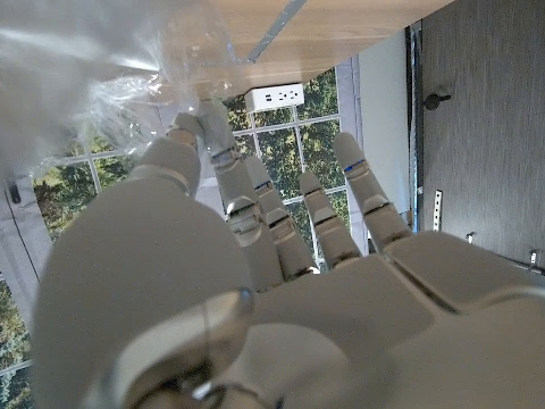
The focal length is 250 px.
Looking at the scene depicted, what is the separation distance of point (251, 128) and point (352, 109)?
1.011 feet

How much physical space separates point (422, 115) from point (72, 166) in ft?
5.973

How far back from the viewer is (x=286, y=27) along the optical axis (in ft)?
1.001

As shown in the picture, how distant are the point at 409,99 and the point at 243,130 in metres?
1.476

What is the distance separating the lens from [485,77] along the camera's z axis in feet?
4.184

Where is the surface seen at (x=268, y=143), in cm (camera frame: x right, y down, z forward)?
(-1.1, -15.6, 71.3)

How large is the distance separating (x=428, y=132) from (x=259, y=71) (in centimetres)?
153.4

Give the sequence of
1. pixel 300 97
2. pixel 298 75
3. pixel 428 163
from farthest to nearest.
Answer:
pixel 428 163, pixel 300 97, pixel 298 75

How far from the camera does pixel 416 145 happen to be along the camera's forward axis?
1.711m

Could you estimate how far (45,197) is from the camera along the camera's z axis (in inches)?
21.45

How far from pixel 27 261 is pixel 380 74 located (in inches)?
72.36

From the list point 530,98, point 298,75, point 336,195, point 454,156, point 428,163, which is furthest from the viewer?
point 428,163

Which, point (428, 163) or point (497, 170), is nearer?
point (497, 170)

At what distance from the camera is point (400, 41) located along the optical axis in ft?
5.309

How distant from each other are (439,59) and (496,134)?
497 mm

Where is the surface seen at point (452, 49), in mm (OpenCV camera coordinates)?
(966, -764, 1379)

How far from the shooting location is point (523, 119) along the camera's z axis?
3.857 ft

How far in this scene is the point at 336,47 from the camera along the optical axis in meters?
0.413

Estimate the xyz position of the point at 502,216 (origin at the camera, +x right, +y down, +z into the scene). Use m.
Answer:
(1.221, 0.059, 1.345)

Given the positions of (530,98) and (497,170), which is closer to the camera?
(530,98)

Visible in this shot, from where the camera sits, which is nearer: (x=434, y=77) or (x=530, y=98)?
(x=530, y=98)

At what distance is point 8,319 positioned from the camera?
54.9 cm

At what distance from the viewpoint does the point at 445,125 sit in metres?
1.511
